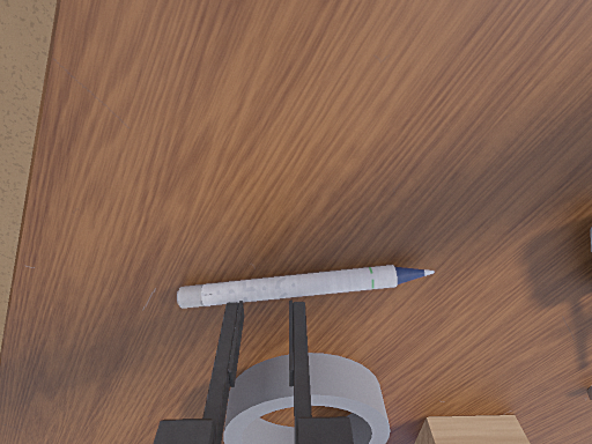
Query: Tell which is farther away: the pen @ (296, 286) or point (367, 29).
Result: The pen @ (296, 286)
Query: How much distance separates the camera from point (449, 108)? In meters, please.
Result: 0.116 metres
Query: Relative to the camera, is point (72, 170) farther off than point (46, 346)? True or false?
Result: False
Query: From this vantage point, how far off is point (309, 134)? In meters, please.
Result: 0.119 metres
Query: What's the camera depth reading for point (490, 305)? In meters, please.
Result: 0.173 metres
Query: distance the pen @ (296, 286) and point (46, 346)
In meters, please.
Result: 0.142 metres
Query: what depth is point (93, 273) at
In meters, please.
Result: 0.153 metres
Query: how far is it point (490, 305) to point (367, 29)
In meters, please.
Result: 0.146 metres
